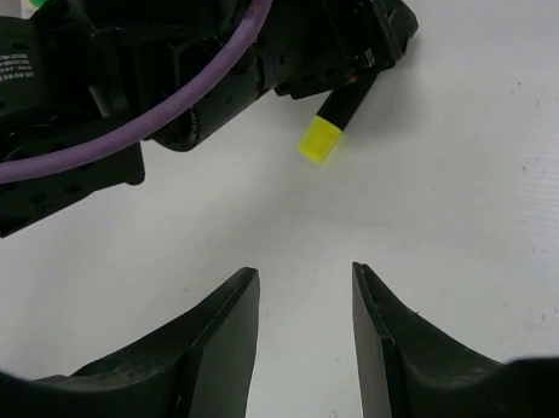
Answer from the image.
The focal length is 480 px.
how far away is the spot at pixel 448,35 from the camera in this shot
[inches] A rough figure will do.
Roughly 13 inches
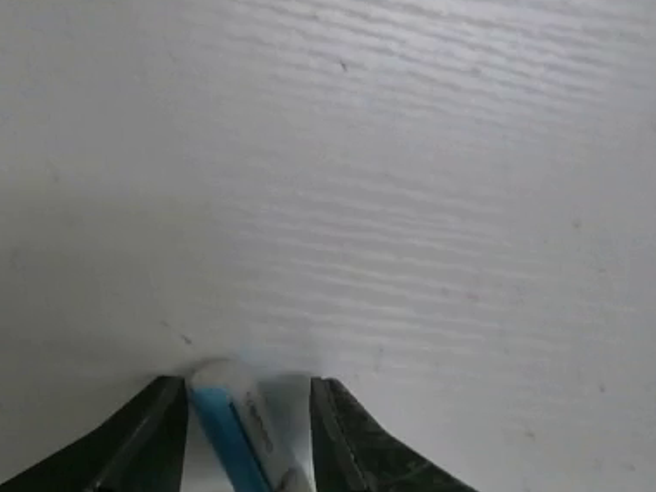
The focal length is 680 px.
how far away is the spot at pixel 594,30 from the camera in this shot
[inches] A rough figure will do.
Roughly 6 inches
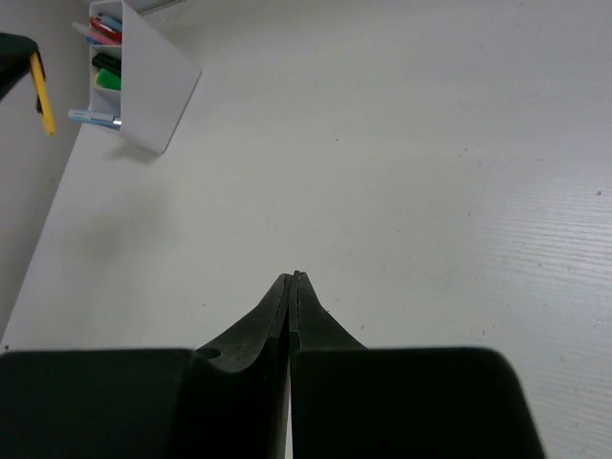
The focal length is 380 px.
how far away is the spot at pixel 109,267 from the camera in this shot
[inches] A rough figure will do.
Roughly 22 inches
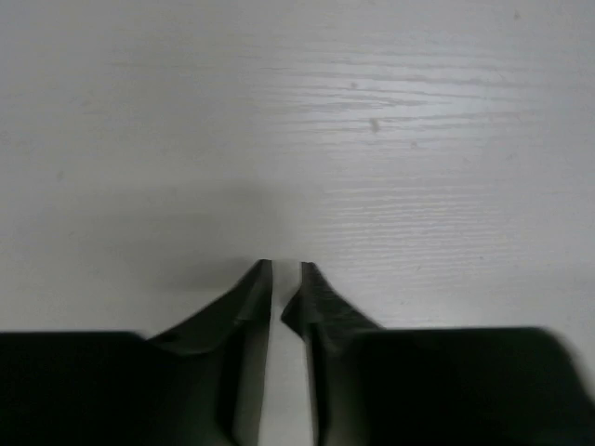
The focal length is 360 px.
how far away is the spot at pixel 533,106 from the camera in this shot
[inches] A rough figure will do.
Roughly 6 inches
